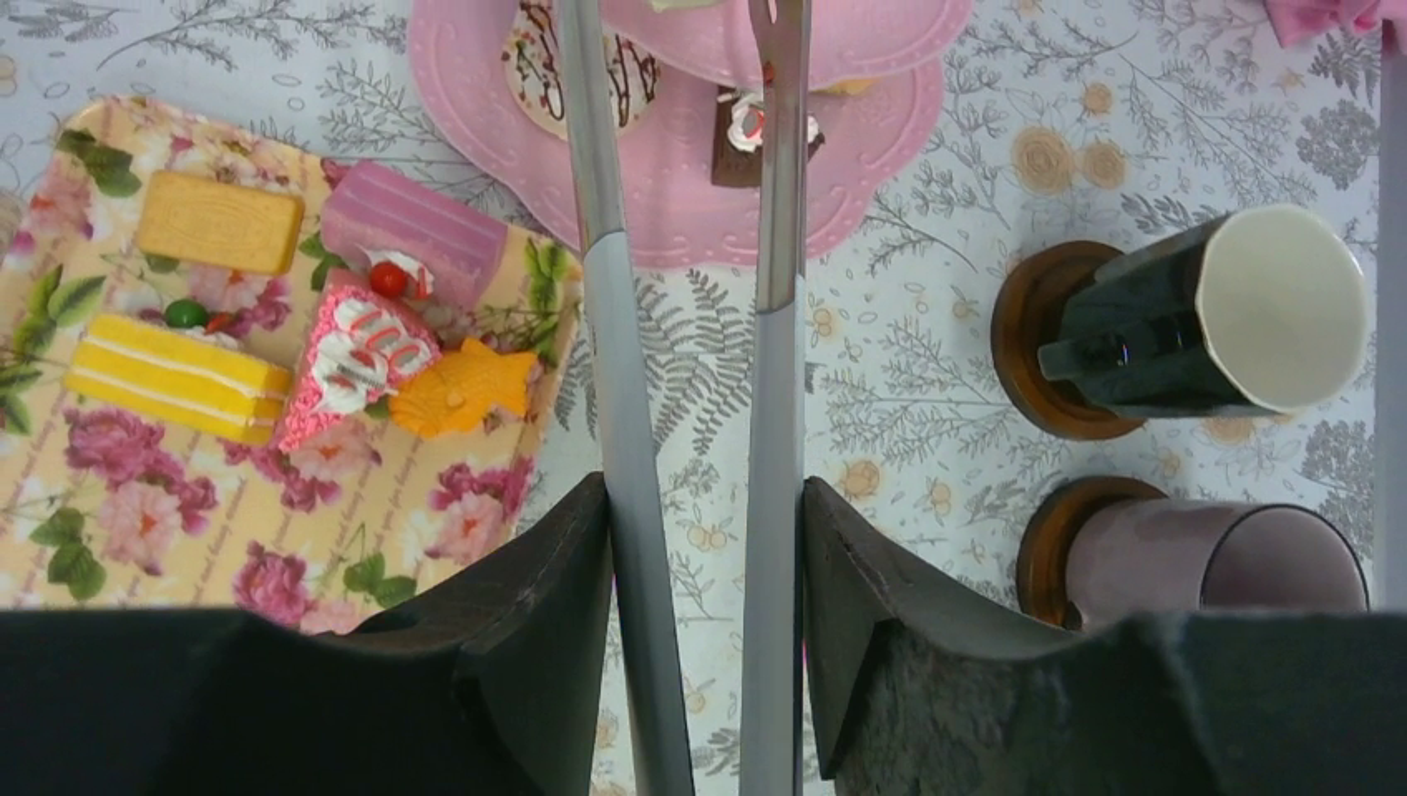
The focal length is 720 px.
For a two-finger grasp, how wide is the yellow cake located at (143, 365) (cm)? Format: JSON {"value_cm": 3.3}
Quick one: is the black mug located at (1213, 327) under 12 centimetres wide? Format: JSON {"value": true}
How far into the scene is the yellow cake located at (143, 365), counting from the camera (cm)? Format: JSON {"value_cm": 26.5}
